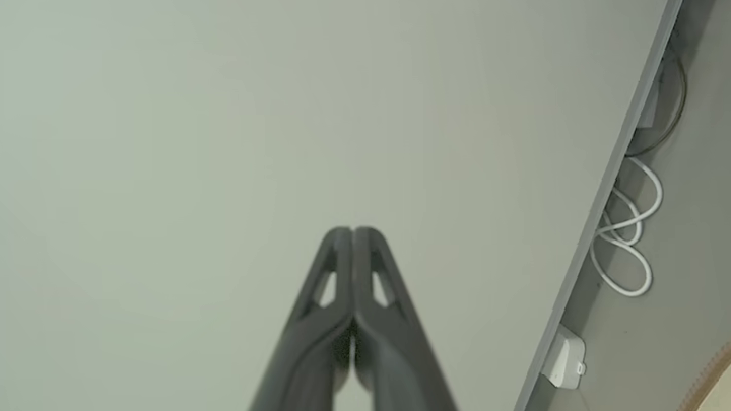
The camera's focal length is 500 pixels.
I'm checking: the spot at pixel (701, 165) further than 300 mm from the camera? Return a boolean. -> true
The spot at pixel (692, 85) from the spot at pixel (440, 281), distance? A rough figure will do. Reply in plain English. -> About 448 mm, straight-line.
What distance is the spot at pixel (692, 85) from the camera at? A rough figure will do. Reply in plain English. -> Maybe 677 mm.
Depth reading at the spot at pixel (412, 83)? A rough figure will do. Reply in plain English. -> It's 645 mm away.
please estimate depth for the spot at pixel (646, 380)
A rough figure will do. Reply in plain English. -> Estimated at 695 mm.
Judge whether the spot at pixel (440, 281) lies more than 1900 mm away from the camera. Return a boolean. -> false
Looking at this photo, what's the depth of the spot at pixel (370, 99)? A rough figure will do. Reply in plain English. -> Estimated at 650 mm.
